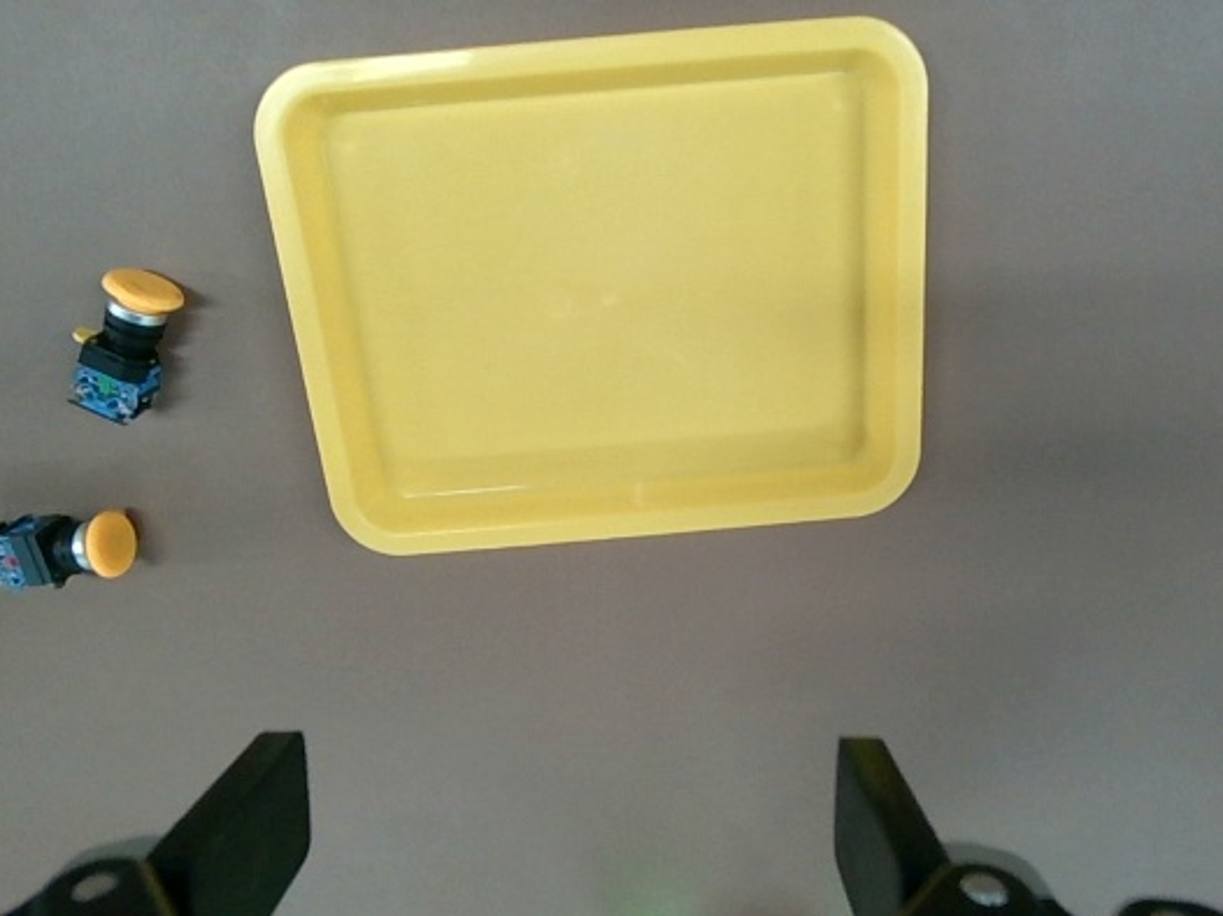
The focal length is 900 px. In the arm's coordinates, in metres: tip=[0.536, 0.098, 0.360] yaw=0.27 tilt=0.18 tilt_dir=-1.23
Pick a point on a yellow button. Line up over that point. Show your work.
Yellow button: pixel (138, 289)
Where the gripper would land: (608, 349)
Offset right in the picture ≈ -0.245 m
Offset up in the picture ≈ 0.040 m
Picture right, in the arm's axes = (cos(yaw), sin(yaw)) = (cos(0.27), sin(0.27)) = (0.964, 0.267)
Picture up, in the arm's axes = (-sin(yaw), cos(yaw)) = (-0.267, 0.964)
Move = offset right · picture right + offset up · picture up = -0.245 · (0.964, 0.267) + 0.040 · (-0.267, 0.964) = (-0.247, -0.027) m
Target = tip + move = (0.536, 0.098) + (-0.247, -0.027) = (0.289, 0.071) m
Length of the move = √((-0.247)² + (-0.027)²) = 0.248 m
Lined up before the move (within 0.02 m)? 0.248 ≥ 0.02, so no
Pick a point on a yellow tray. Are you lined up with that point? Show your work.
Yellow tray: pixel (603, 277)
Where the gripper would land: (608, 349)
Offset right in the picture ≈ -0.002 m
Offset up in the picture ≈ 0.041 m
Picture right, in the arm's axes = (cos(yaw), sin(yaw)) = (cos(0.27), sin(0.27)) = (0.964, 0.267)
Picture up, in the arm's axes = (-sin(yaw), cos(yaw)) = (-0.267, 0.964)
Move = offset right · picture right + offset up · picture up = -0.002 · (0.964, 0.267) + 0.041 · (-0.267, 0.964) = (-0.013, 0.039) m
Target = tip + move = (0.536, 0.098) + (-0.013, 0.039) = (0.523, 0.137) m
Length of the move = √((-0.013)² + 0.039²) = 0.041 m
Lined up (within 0.02 m)? 0.041 ≥ 0.02, so no
